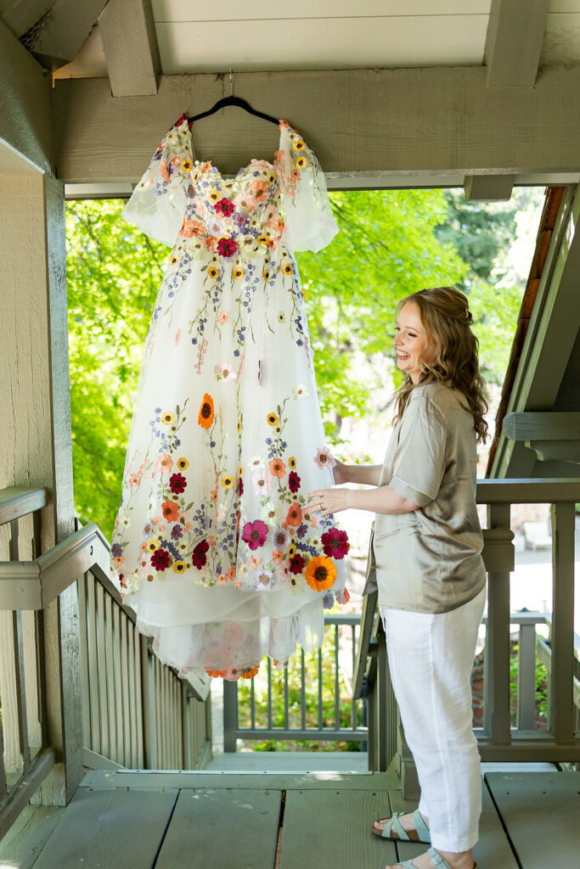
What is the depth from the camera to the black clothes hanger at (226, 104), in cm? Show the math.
Edge pixels: (186, 119), (279, 119)
True size across the line of sight ≈ 26.5 cm
Size in the image = 279 - 186 = 93 px
Focal length ≈ 740 px
Depth = focal length × true size / size in the image = 740 × 26.5 / 93 = 210.9 cm
